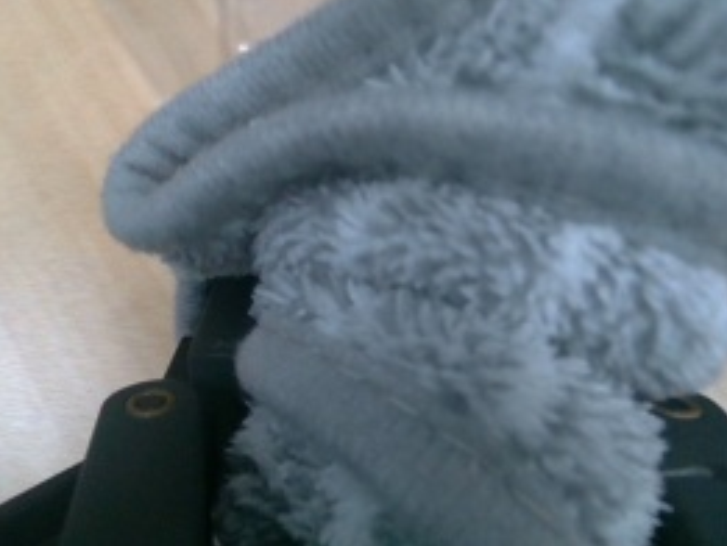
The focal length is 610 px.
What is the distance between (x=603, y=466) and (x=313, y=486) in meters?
0.03

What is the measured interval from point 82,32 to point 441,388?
0.473ft

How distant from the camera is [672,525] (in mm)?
62

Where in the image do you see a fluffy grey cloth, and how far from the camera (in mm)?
(508,213), 65 mm

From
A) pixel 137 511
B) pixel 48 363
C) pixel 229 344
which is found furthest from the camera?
pixel 48 363

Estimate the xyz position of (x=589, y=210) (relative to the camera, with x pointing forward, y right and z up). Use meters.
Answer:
(0.064, 0.023, 0.007)

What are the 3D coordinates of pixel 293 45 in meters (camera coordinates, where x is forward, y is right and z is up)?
(0.071, -0.008, 0.027)

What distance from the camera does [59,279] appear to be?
138 mm

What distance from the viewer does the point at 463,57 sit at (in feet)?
0.22

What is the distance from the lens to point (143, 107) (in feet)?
0.49

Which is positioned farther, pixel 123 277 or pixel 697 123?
pixel 123 277

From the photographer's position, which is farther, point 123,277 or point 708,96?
point 123,277

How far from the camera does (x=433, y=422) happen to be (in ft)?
0.21

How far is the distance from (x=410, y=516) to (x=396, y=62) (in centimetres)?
4.9

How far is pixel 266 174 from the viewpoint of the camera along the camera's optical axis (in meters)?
0.07

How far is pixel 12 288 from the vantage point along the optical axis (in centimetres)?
13.7

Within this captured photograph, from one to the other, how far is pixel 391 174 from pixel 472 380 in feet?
0.08

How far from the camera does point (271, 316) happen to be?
0.07m
